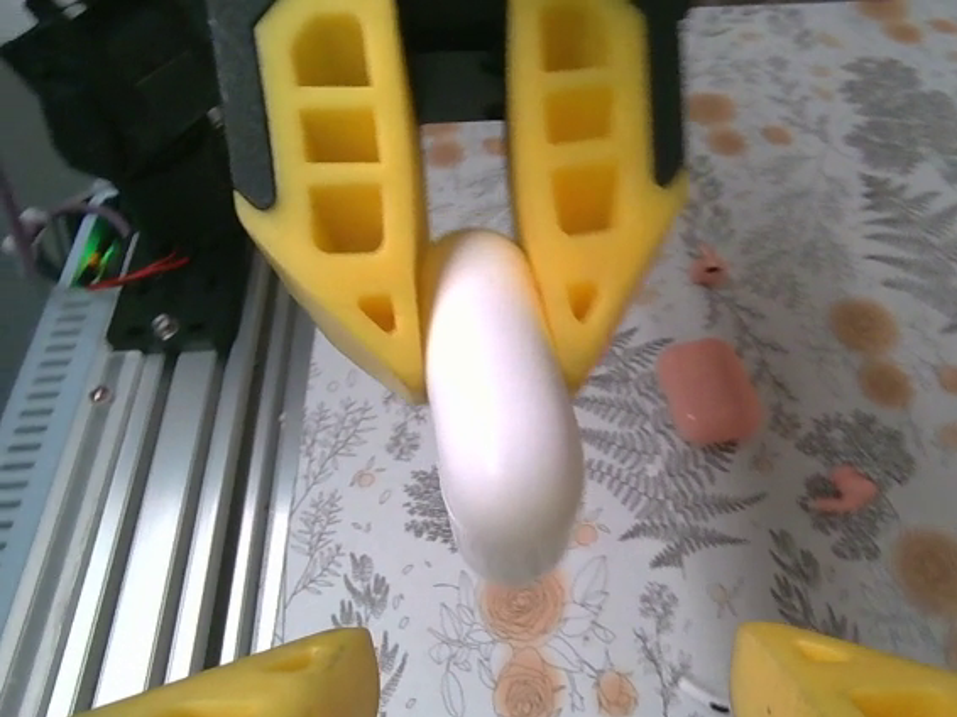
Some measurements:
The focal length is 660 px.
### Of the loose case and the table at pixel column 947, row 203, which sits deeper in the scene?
The table.

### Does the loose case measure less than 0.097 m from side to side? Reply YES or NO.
YES.

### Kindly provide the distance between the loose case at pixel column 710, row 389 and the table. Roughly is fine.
Around 0.25 m.

